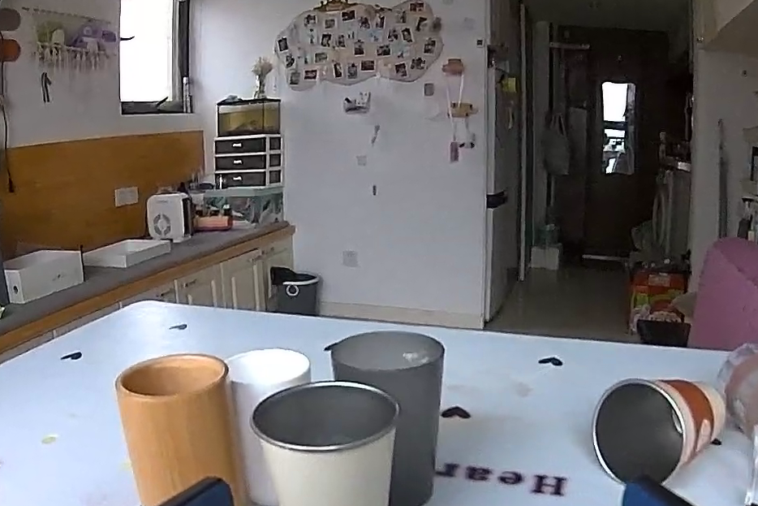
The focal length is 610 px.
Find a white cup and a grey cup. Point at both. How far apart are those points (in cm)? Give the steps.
White cup: pixel (267, 410), depth: about 31.7 cm
Grey cup: pixel (417, 433), depth: about 36.5 cm
Offset in the image plane: about 8.2 cm
Depth offset = 36.5 - 31.7 = 4.8 cm
Distance = sqrt(offset in the image plane^2 + depth offset^2) = sqrt(8.2^2 + 4.8^2) = 9.5 cm
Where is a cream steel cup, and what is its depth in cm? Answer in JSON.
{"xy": [325, 483], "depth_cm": 28.2}
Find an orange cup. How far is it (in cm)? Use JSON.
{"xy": [177, 434], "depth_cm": 29.0}
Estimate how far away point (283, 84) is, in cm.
280.8
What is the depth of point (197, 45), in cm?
283.9
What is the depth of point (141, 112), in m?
2.583
